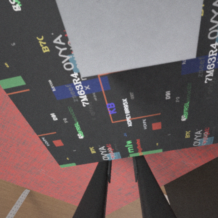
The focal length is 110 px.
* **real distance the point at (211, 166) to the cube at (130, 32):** 55.4 centimetres
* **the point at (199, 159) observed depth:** 14.1 centimetres
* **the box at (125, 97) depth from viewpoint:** 6.7 centimetres
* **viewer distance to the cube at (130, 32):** 2.6 centimetres
